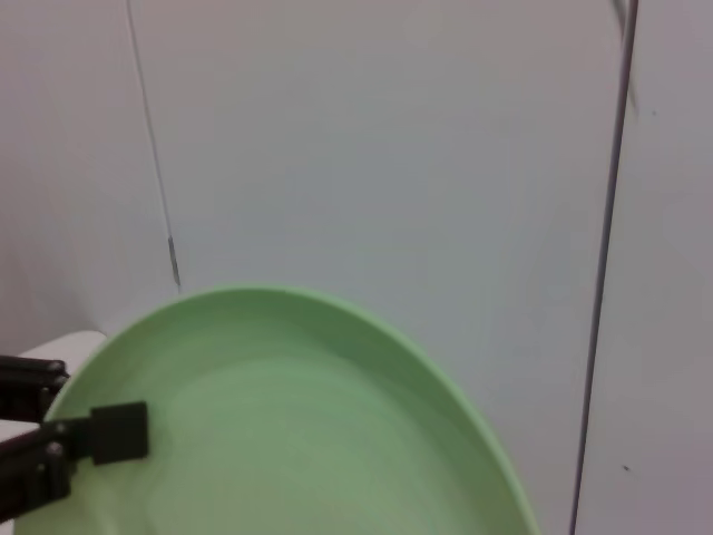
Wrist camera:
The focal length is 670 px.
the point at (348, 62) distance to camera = 373 millimetres
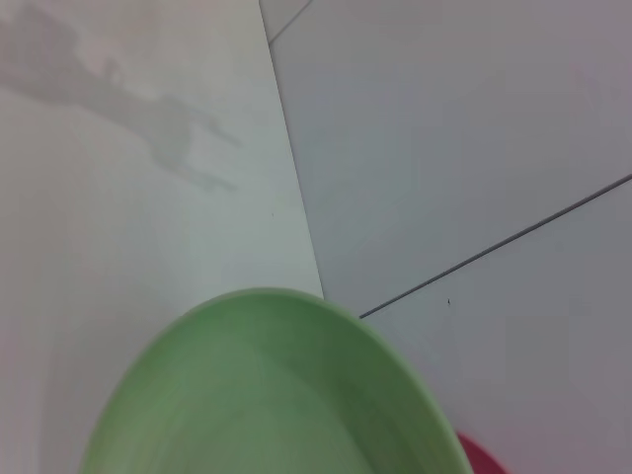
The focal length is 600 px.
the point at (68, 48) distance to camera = 457 millimetres
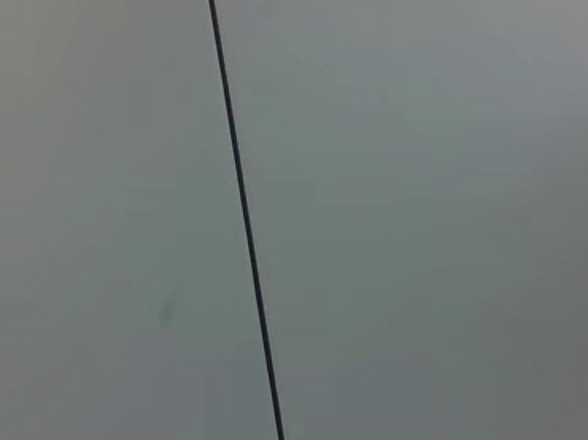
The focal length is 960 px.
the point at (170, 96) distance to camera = 678 millimetres
